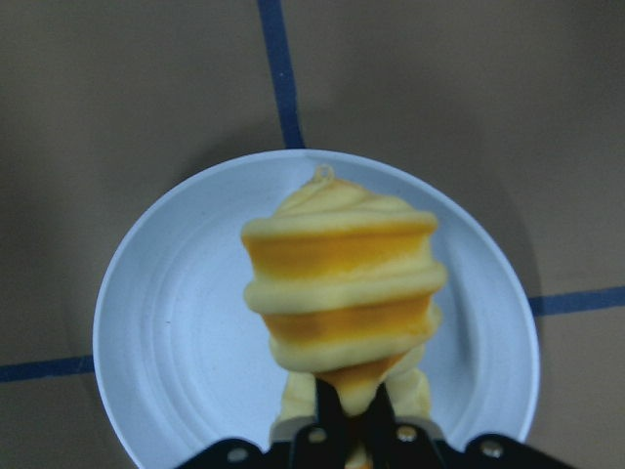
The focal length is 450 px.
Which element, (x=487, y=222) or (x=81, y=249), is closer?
(x=487, y=222)

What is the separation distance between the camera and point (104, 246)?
0.231 m

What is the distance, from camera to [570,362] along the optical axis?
219mm

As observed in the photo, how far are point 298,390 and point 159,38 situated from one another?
164mm

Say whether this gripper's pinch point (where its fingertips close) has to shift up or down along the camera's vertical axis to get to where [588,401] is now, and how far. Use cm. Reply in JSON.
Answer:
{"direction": "down", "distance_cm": 2.4}

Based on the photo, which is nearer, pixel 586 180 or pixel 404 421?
pixel 404 421

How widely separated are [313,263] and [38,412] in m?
0.228

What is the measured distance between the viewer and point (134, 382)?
227 mm

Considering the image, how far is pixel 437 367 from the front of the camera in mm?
225

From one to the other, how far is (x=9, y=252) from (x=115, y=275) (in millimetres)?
78

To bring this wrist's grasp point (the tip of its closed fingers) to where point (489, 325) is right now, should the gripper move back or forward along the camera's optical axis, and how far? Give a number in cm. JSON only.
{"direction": "forward", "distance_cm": 4.4}

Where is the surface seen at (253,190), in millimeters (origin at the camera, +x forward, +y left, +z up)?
(202, 27, 20)

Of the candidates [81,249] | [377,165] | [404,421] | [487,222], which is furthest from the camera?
[81,249]

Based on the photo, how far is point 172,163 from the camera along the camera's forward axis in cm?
21.7

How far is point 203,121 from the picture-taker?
21.1 cm

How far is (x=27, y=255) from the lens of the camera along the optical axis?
0.776 ft

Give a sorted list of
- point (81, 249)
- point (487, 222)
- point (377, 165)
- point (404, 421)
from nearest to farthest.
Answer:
point (404, 421) → point (377, 165) → point (487, 222) → point (81, 249)

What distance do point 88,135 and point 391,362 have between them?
17.8 centimetres

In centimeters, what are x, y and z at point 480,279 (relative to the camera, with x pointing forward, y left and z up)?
(19.8, -7.2, -2.0)

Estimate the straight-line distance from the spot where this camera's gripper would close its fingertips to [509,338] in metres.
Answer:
0.083

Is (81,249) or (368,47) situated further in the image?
(81,249)

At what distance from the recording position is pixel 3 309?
0.805 feet

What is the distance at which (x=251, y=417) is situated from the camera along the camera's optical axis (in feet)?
0.792

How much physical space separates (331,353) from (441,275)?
40 millimetres

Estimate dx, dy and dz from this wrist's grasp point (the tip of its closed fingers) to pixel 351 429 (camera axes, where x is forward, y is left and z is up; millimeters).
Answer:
(-30, 1, 2)

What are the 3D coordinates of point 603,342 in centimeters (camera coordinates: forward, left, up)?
(21.5, -13.7, -5.1)

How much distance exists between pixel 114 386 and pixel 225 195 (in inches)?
4.30
